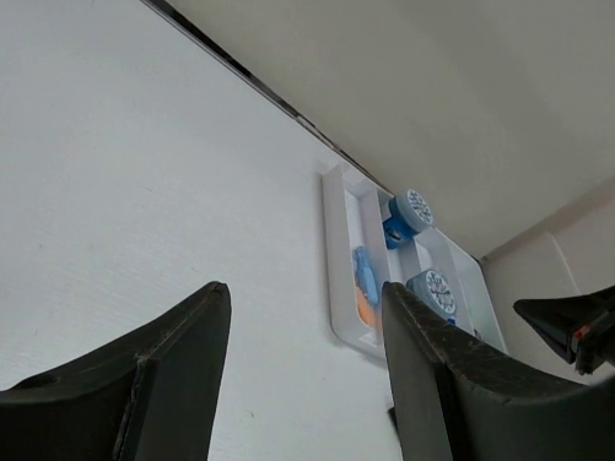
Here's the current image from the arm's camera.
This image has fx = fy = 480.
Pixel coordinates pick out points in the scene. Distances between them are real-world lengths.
As the crow flies, the spot at column 7, row 88 to the spot at column 289, row 3 is 14.7 inches.
The spot at column 465, row 107 sits deeper in the scene than the spot at column 116, row 407, by 26.9 inches.
The real-world distance between the spot at column 465, row 107 and the spot at column 86, row 158 is approximately 22.7 inches.
Measured from the camera, the spot at column 289, row 3 sits behind the spot at column 7, row 88 by 9.9 inches.
Measured from the camera, the spot at column 70, row 231 is 13.5 inches away.
The distance from the camera to the spot at column 86, row 158 is 15.3 inches.
